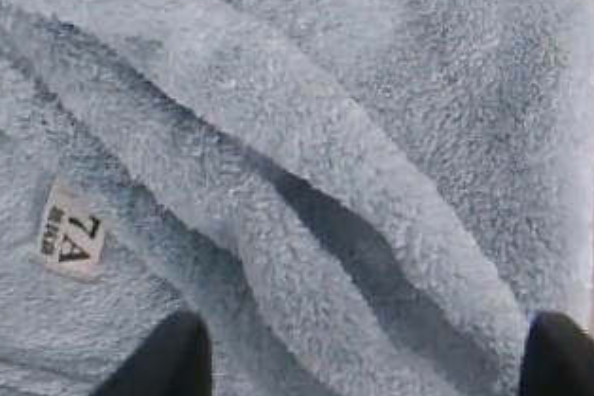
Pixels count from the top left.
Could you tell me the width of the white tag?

0.019 m

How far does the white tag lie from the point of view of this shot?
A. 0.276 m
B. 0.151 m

A

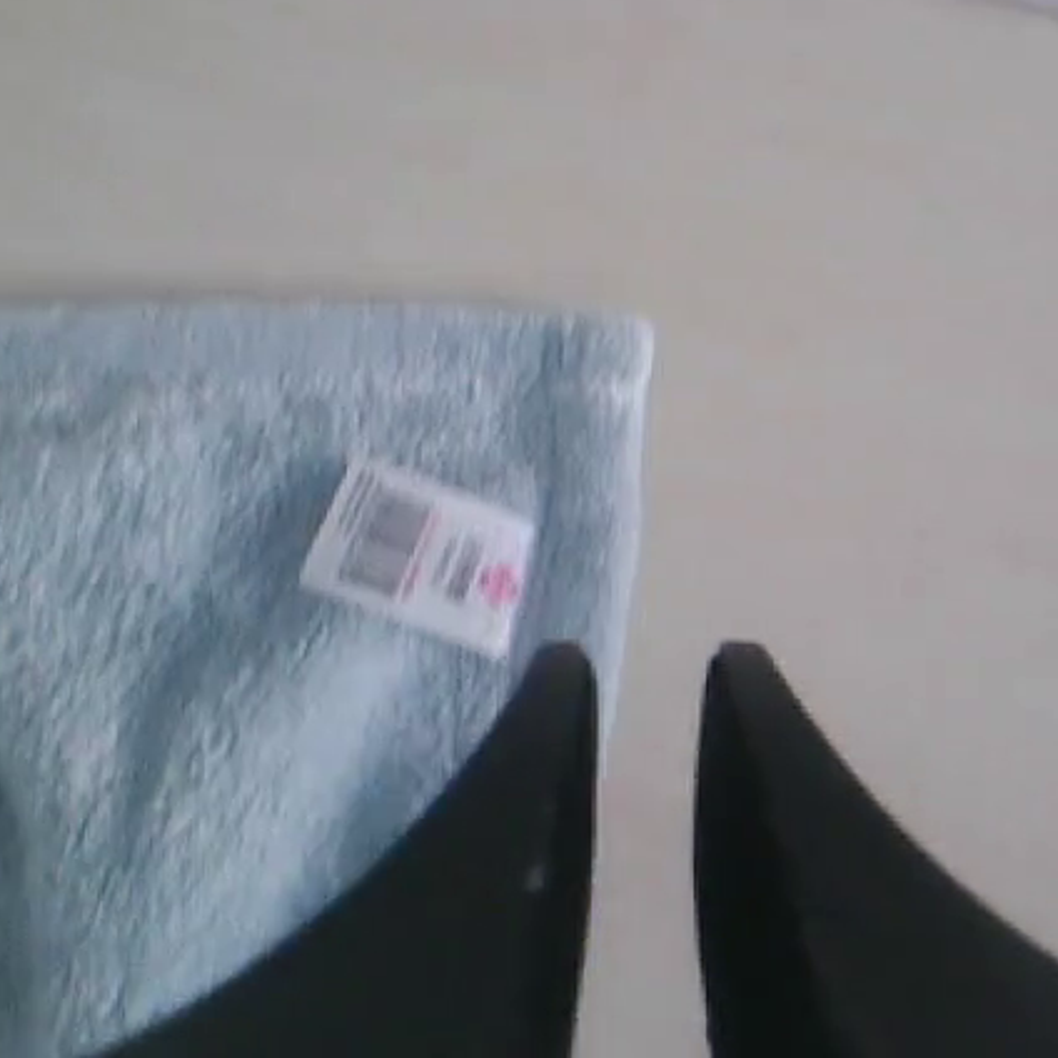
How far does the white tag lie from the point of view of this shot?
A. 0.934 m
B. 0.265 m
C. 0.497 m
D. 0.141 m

B

